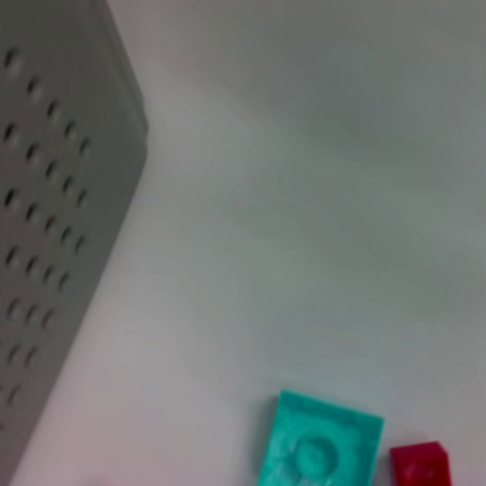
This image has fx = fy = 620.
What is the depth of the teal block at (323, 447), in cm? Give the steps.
Physical span ~ 3.1 cm
Edge pixels: (269, 437), (376, 458)
Span in the image = sqrt((376 - 269)**2 + (458 - 437)**2) = 109 px
Distance from the camera = focal length * physical span / span in the image = 620 * 3.1 / 109 = 17.6 cm
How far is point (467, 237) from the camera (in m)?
0.20
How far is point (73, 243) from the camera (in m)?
0.16
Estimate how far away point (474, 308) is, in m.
0.20
